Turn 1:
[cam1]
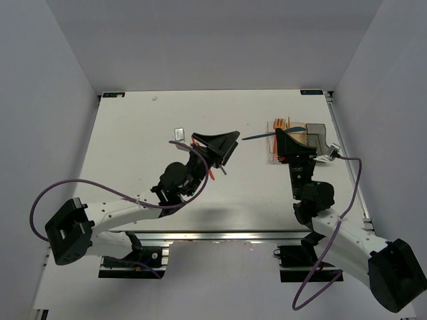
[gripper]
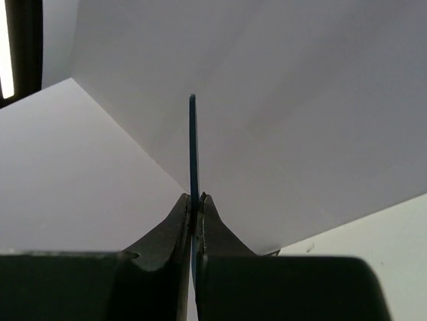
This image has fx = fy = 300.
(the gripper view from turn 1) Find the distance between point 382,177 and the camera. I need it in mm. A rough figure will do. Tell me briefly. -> Looks like 641 mm.
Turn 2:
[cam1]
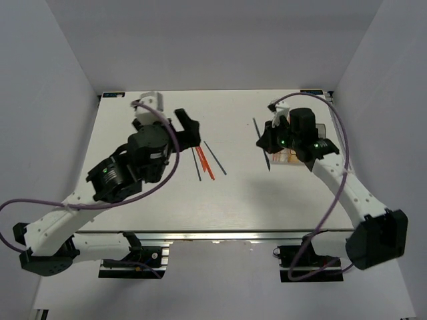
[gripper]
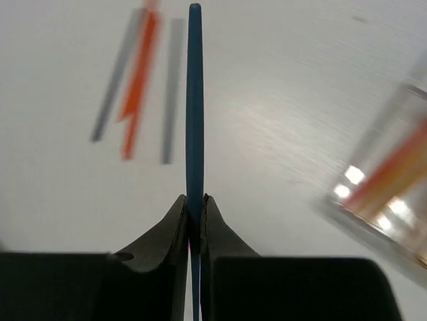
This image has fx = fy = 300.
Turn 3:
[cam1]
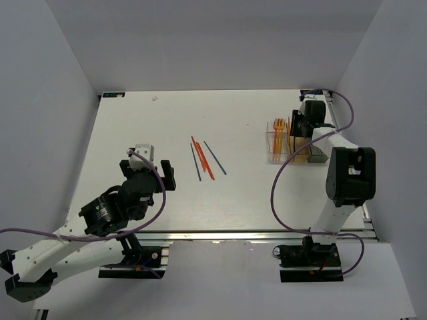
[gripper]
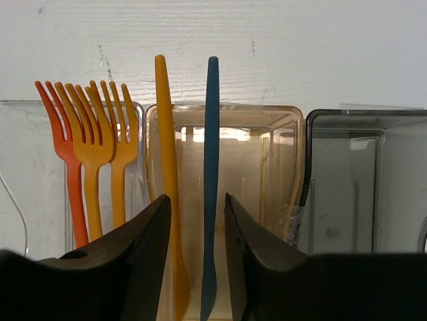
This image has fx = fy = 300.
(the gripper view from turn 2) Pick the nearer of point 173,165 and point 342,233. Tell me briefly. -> Point 342,233 sits closer.
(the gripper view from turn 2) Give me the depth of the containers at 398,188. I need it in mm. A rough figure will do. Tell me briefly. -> 306 mm, roughly.
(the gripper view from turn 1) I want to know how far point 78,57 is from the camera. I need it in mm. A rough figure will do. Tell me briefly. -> That's 995 mm.
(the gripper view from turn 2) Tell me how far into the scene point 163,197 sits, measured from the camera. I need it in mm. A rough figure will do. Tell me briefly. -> 364 mm.
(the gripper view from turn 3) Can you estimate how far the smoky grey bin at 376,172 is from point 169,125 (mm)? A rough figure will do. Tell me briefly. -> I get 155 mm.
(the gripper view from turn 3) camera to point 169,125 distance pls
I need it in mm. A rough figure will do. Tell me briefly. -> Point 169,125 sits about 150 mm away.
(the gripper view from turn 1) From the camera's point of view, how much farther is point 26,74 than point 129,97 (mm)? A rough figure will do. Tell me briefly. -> Point 26,74 is 1761 mm farther back.
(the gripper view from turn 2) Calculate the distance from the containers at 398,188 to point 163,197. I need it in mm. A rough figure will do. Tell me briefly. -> That's roughly 261 mm.
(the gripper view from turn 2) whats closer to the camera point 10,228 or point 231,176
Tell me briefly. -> Should be point 231,176.
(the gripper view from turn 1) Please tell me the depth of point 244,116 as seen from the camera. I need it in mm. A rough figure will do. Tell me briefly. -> Depth: 757 mm.
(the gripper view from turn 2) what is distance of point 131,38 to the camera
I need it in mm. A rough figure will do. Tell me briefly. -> The camera is 403 mm from point 131,38.
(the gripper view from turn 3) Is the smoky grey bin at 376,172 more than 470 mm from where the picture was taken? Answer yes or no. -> No.
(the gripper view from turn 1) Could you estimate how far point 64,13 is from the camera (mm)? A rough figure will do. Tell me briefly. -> Point 64,13 sits about 1056 mm away.
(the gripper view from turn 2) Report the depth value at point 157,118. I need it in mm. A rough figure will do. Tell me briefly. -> Looks like 379 mm.
